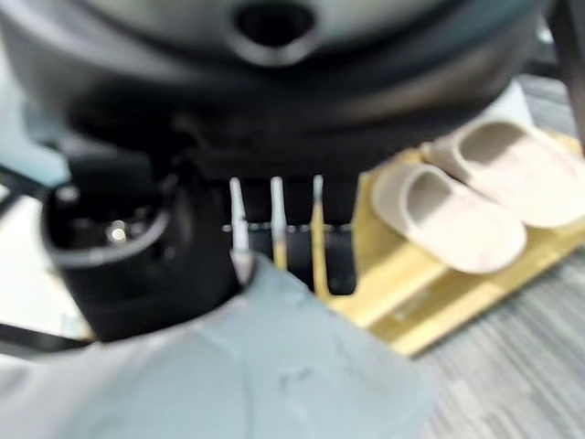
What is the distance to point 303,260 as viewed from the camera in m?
0.132

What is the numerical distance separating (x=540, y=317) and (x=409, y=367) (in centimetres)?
53.8

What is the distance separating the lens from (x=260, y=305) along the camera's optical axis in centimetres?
7.8

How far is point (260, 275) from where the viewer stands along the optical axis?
0.086 meters

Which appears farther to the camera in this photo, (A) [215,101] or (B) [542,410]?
(B) [542,410]

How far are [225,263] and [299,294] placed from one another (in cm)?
2.7

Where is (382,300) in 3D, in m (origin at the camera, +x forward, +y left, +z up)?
(0.412, -0.140, -0.107)

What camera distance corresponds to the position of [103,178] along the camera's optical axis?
5.6 centimetres

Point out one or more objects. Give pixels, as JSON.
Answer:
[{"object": "bottom shelf", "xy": [416, 302]}]

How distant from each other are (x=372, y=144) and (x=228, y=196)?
0.056m

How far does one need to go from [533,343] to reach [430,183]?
0.338 metres

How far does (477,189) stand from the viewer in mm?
342

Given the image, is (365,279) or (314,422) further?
(365,279)

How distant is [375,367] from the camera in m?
0.081

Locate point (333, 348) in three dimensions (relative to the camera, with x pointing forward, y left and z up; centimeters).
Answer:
(7.7, -1.2, -3.4)

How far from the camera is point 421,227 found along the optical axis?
1.237 feet

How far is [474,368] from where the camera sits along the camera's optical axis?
1.621 ft

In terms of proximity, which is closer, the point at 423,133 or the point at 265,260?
the point at 423,133
